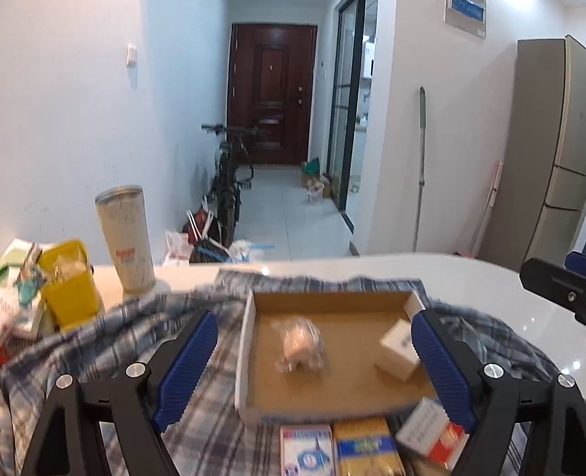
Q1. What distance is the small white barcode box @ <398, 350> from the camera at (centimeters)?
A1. Maybe 28.9 cm.

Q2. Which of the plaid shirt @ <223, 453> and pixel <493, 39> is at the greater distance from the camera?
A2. Pixel <493, 39> is the farther one.

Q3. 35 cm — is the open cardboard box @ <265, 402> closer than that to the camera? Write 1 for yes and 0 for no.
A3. 1

